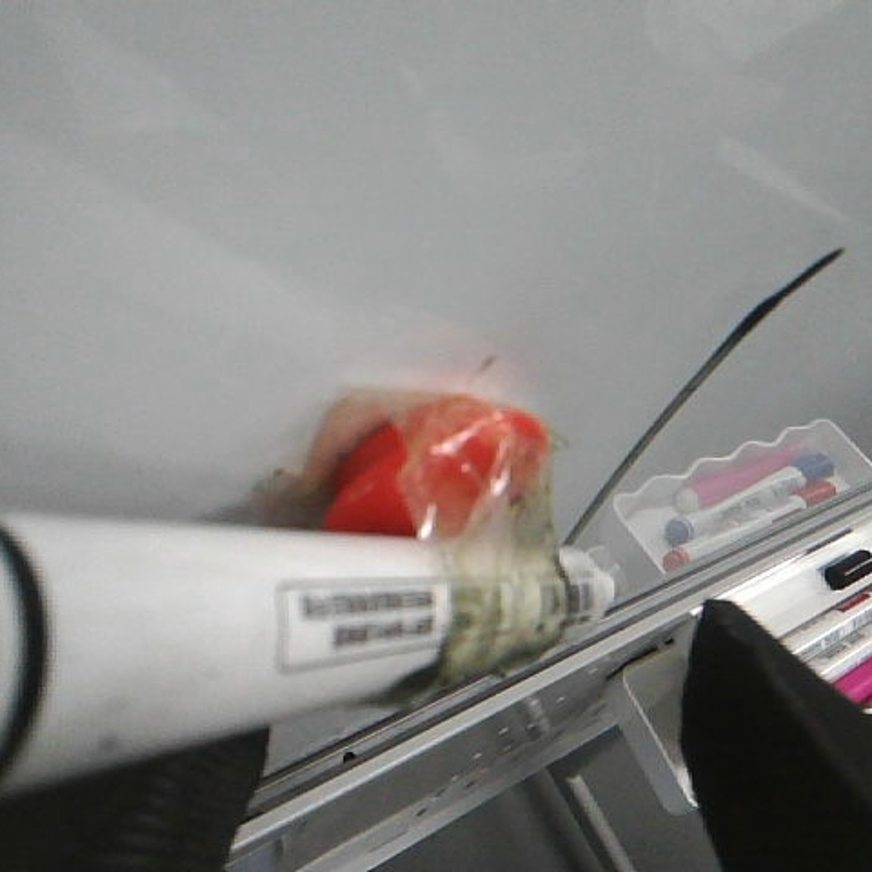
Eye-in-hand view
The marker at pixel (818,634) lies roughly 43.4 centimeters from the fingertips.
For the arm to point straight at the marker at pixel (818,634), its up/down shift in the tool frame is 22.4 centimeters down.
